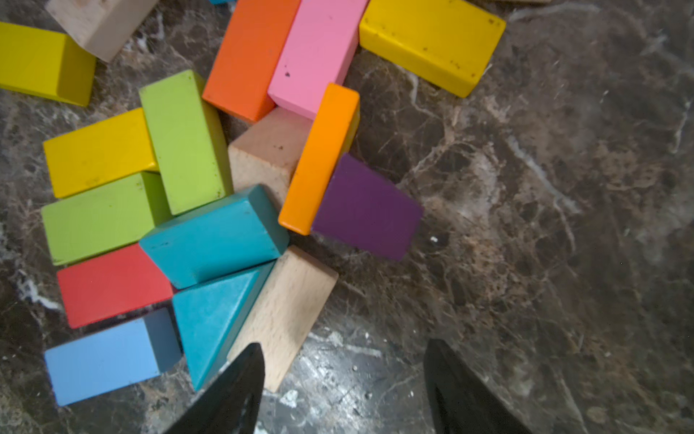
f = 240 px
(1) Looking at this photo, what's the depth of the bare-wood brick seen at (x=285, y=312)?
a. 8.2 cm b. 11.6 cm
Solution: b
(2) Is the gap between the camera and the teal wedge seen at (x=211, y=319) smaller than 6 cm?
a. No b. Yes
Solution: a
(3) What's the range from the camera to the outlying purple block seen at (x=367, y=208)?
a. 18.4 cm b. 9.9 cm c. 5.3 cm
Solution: b
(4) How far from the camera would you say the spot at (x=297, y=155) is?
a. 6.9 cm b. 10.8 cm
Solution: b
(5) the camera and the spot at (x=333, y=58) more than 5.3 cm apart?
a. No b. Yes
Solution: b
